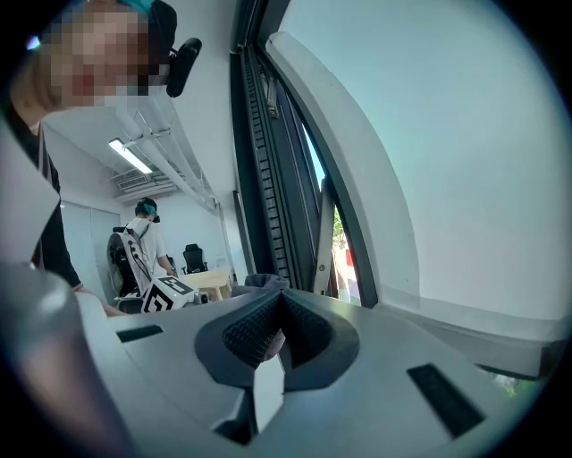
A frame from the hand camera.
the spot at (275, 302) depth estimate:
9.4 centimeters.
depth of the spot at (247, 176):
20.1 centimeters.
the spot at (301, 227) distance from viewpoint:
21.4 centimeters.
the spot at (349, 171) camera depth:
21.4 centimeters.
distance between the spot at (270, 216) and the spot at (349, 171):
15.8 centimeters.
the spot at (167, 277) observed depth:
19.8 centimeters.
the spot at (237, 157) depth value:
20.3 centimeters.
